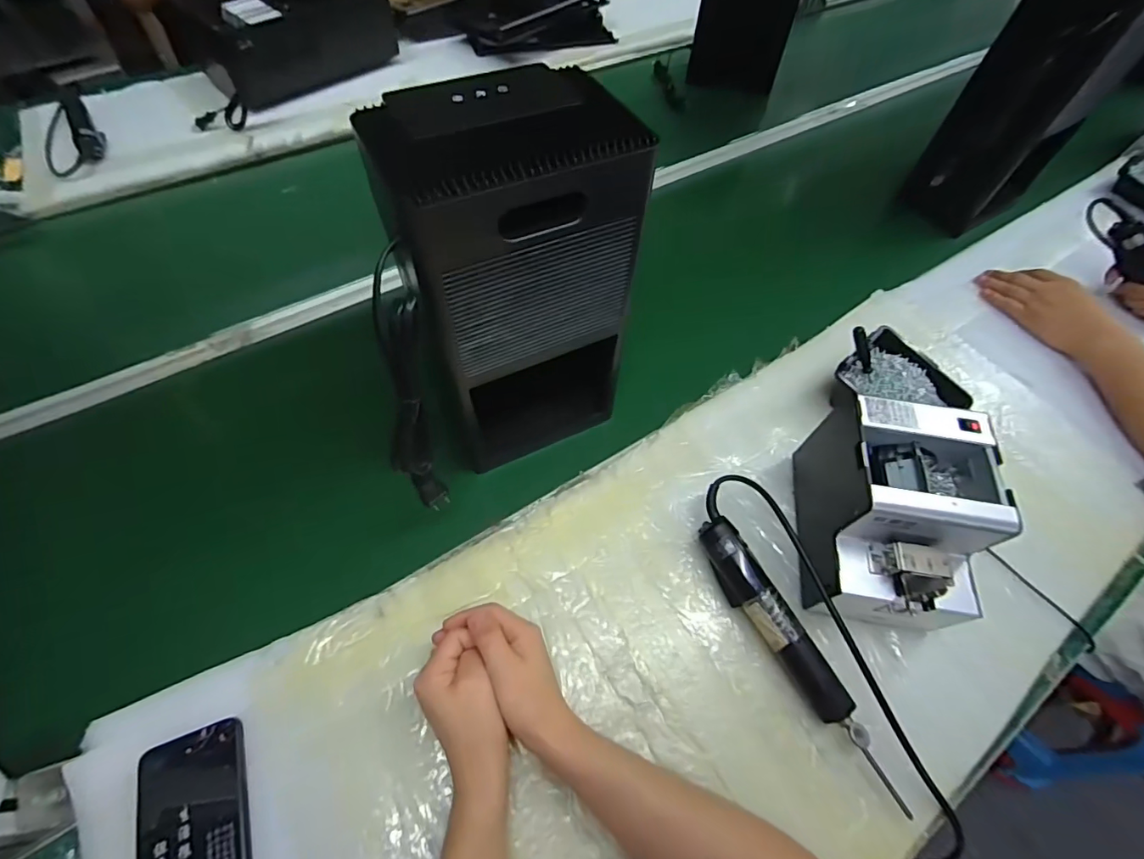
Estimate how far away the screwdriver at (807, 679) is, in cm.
47.0
